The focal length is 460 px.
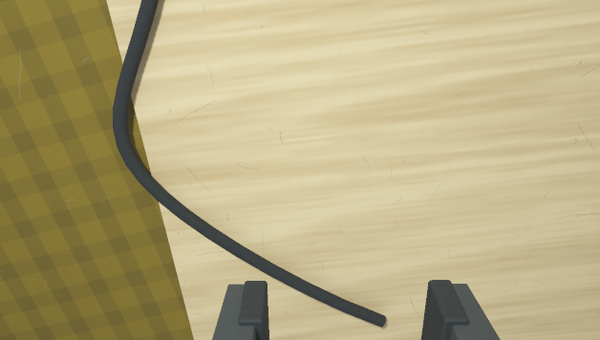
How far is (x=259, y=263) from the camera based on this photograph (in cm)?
25.3

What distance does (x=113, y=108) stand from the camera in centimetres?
21.9

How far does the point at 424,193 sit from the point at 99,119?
0.169 metres

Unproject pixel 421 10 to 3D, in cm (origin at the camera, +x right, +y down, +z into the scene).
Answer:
(5.5, -7.2, 20.7)

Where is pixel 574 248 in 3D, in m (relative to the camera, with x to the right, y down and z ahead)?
(0.151, 0.043, 0.258)

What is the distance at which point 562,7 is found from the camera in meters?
0.207

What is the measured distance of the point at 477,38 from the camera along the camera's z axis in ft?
0.697

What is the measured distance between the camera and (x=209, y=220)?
0.818ft

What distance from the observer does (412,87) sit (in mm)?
221

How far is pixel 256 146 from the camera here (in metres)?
0.233

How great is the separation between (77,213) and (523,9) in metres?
0.243

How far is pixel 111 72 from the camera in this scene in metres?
0.218

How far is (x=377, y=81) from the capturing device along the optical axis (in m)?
0.220

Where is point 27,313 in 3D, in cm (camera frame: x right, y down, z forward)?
(-16.2, 8.5, 27.5)
